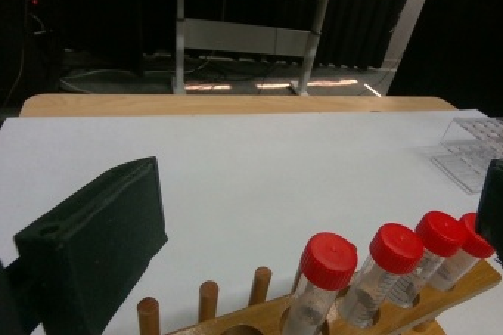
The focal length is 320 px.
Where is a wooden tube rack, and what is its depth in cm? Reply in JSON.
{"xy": [260, 319], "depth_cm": 14.5}
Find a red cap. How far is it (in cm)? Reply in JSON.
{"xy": [329, 260], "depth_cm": 12.0}
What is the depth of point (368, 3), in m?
2.393
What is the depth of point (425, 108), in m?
0.691
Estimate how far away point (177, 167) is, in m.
0.344
